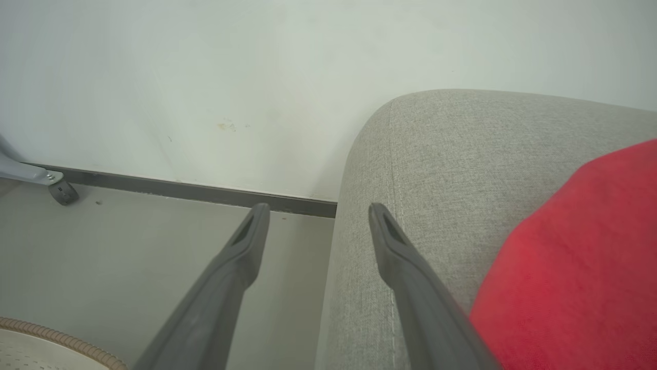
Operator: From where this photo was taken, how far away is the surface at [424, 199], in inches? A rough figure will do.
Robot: ~6 inches
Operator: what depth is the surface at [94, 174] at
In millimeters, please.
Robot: ~593 millimeters
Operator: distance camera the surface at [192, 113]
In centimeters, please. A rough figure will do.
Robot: ~43 centimeters
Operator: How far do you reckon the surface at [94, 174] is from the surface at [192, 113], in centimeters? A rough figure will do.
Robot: ~38 centimeters
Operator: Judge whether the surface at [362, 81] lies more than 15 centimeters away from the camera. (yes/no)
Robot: yes
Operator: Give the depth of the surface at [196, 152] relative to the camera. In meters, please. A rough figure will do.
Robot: ~0.50 meters
